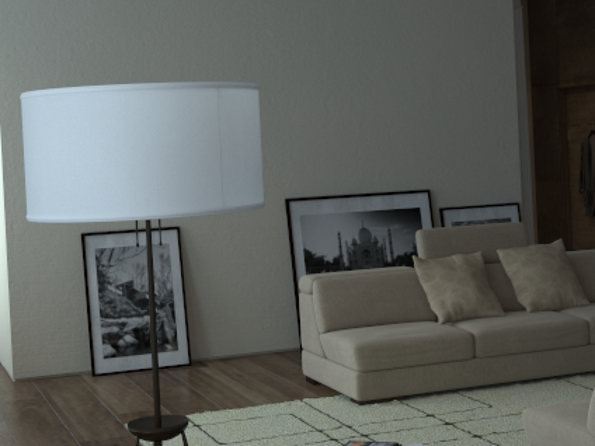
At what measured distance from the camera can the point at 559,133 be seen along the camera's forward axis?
12.7 metres

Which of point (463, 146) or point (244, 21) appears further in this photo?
point (463, 146)

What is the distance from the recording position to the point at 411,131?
9.62 meters

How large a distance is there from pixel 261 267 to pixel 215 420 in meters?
2.35

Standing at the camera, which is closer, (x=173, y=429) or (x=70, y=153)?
(x=70, y=153)

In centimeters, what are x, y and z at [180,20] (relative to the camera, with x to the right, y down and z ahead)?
(-85, -147, 900)

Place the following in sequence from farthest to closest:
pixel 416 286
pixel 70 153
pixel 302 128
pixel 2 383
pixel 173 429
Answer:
1. pixel 302 128
2. pixel 2 383
3. pixel 416 286
4. pixel 173 429
5. pixel 70 153

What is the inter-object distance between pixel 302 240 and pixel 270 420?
8.33 ft

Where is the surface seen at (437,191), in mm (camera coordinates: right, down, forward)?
(1095, -248, 9708)

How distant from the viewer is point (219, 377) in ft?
27.7

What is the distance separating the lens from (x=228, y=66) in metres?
9.12

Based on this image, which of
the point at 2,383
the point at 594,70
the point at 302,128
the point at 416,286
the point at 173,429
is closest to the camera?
the point at 173,429

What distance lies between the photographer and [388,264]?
9.48 metres

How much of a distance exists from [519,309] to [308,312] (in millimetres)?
1391

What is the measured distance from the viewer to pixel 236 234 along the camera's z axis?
9.21m

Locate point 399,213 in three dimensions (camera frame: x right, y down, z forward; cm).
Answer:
(78, -7, 956)

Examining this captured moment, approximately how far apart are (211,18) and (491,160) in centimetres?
252

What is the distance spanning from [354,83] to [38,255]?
2662 millimetres

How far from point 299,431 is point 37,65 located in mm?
3496

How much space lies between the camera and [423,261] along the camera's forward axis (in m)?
7.91

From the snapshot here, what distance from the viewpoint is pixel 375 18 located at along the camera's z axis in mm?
9477

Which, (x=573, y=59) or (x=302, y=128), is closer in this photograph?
(x=302, y=128)

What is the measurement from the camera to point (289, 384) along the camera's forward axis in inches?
317
